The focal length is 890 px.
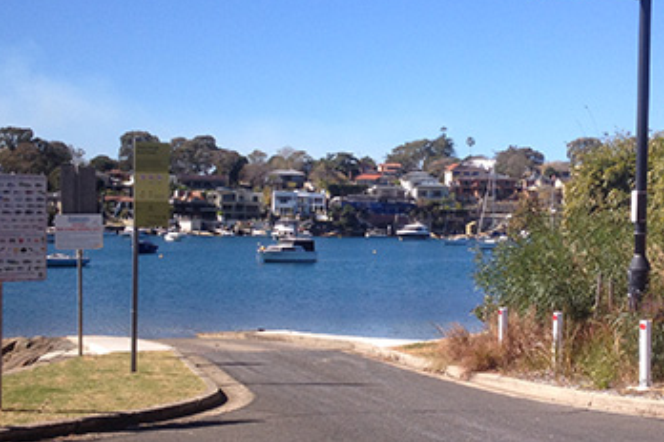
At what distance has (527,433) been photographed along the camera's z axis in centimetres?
958

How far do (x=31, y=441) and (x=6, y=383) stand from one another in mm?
4385

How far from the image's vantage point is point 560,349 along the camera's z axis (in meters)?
13.5

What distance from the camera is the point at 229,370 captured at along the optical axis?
15.9 m

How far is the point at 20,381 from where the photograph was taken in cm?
1329

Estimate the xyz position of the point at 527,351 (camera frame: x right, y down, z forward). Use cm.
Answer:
(319, 214, 1447)

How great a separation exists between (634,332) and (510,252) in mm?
4092

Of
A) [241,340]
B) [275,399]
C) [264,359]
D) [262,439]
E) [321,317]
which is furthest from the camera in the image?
[321,317]

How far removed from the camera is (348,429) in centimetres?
983

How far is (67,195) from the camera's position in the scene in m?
17.8

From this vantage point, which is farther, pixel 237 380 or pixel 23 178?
pixel 237 380

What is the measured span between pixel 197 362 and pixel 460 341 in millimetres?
4896

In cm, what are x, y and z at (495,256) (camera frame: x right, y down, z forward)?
(321, 70, 1744)

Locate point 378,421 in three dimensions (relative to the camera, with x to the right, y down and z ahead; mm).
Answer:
(546, 2353, 10336)

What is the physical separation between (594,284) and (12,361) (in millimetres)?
16071

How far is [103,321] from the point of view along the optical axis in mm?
39779

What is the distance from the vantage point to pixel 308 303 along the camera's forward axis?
51.7 metres

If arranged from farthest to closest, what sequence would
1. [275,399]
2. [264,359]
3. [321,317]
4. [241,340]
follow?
[321,317] → [241,340] → [264,359] → [275,399]

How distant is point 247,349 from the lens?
20.6 meters

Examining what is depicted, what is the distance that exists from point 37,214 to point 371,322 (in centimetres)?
3036

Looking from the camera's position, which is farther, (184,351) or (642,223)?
(184,351)

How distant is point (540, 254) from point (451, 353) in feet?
7.82

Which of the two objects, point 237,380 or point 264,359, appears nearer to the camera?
point 237,380
